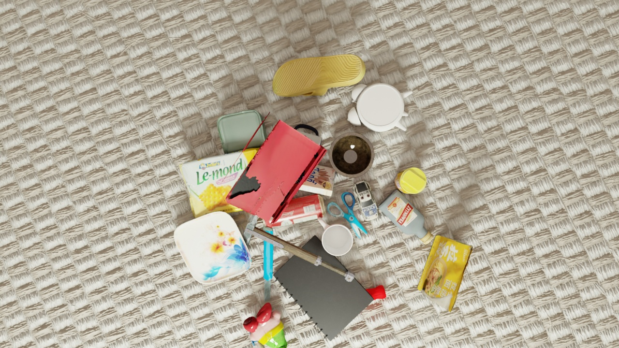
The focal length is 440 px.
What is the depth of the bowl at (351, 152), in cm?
120.8
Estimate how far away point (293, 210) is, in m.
1.168
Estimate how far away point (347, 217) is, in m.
1.217
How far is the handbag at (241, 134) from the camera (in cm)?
121.5
